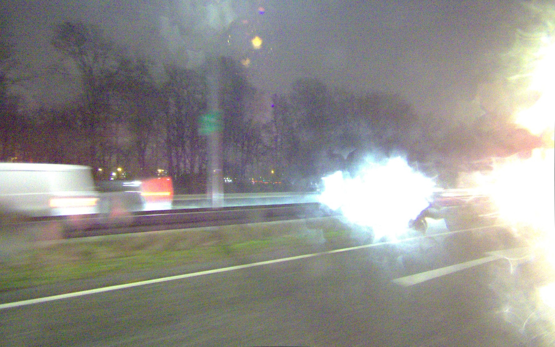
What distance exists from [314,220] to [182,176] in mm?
13588

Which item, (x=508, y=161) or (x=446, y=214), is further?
(x=508, y=161)

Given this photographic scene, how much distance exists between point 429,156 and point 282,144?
714 inches

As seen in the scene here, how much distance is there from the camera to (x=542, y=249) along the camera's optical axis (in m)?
6.03

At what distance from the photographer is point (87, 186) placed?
24.1 ft

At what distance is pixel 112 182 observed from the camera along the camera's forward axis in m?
7.66

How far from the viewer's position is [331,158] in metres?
27.0

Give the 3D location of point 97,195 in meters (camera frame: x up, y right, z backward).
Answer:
(-0.51, -4.74, -7.41)

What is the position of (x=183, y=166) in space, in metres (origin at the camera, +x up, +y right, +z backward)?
(0.57, -6.61, -19.54)

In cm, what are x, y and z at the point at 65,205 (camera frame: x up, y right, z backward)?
(-71, -530, -704)

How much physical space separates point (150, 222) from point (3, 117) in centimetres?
2796

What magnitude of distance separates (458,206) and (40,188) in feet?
44.2

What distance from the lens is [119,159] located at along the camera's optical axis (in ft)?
61.9

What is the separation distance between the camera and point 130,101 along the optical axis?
16546 millimetres

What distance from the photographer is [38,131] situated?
685 inches

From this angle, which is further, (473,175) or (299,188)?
(473,175)

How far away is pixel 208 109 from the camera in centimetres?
619

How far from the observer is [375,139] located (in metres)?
29.1

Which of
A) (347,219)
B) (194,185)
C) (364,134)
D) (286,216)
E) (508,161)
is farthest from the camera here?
(508,161)

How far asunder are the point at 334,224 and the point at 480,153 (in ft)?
248

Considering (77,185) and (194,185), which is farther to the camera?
(194,185)

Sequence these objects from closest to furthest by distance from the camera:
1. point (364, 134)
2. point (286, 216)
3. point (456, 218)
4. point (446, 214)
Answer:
point (286, 216)
point (456, 218)
point (446, 214)
point (364, 134)

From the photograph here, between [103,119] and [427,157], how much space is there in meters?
29.6
